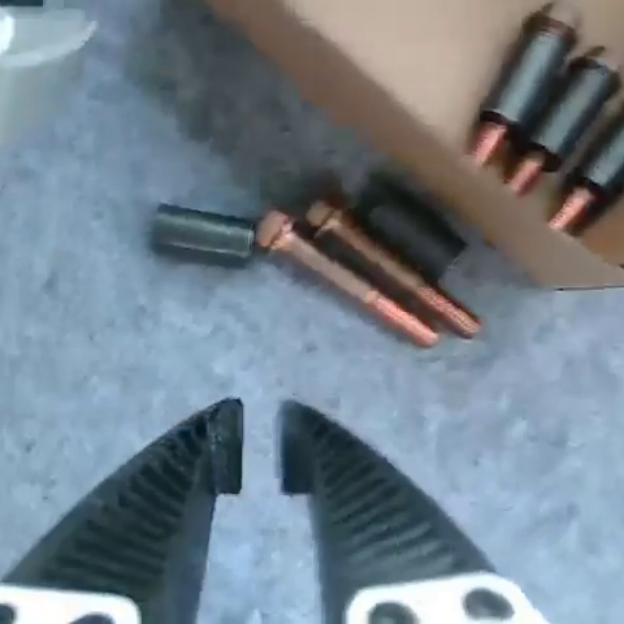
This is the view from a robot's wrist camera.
Ignore everything else; how wide is the dark sleeve in metres?
0.015 m
What's the range from the camera to the dark sleeve in metres?
0.210 m
Guess the length of the dark sleeve. In metres, please.
0.038 m
